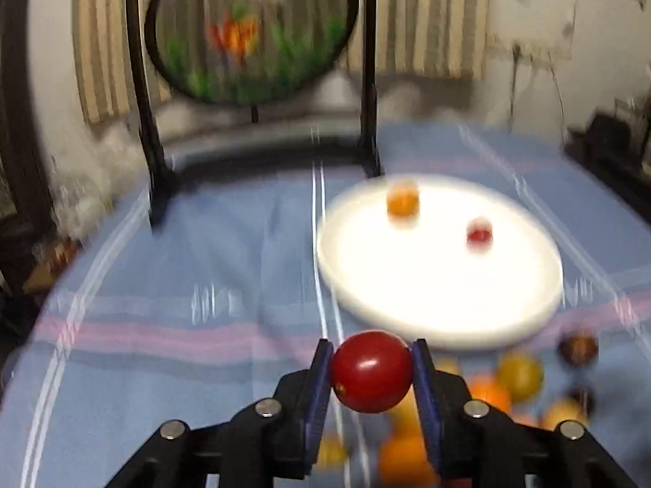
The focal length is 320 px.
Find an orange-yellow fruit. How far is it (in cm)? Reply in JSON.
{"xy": [403, 202], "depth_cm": 37.9}
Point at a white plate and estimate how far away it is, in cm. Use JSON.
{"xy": [440, 311], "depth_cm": 27.7}
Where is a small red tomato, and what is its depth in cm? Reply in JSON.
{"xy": [371, 371], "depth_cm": 9.9}
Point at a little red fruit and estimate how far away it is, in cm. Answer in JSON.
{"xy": [478, 234], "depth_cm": 33.9}
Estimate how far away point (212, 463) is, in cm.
6.1
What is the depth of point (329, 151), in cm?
46.9
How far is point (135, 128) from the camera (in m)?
0.887
